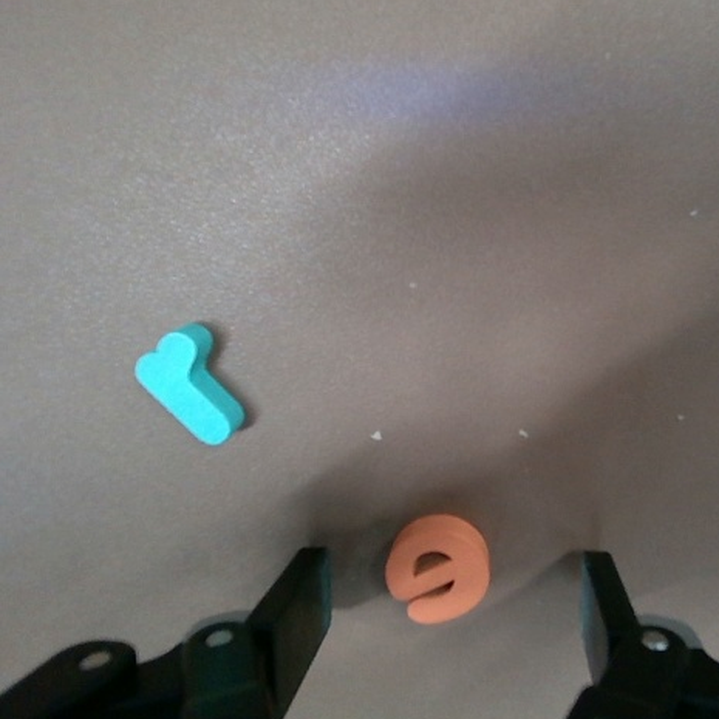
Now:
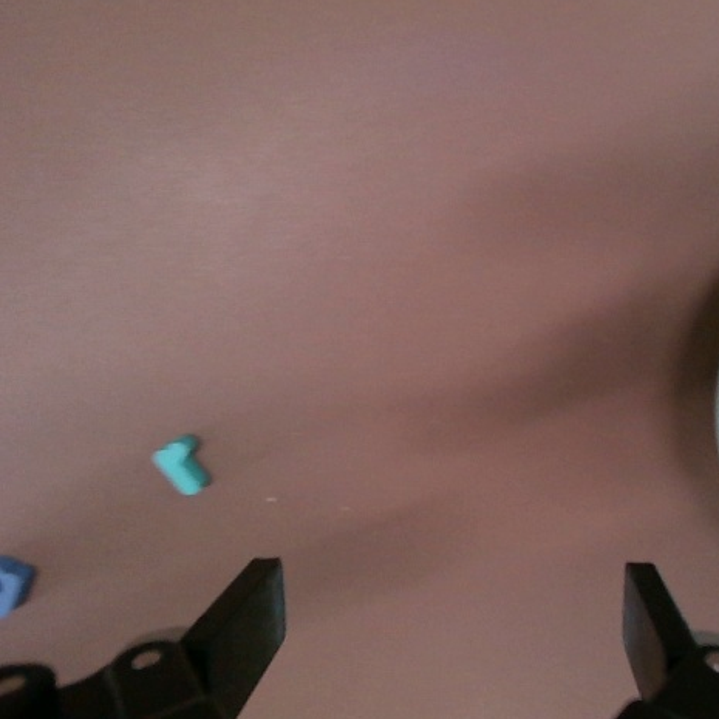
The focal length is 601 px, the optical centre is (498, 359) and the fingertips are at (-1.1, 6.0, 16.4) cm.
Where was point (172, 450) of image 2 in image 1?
[171, 353]
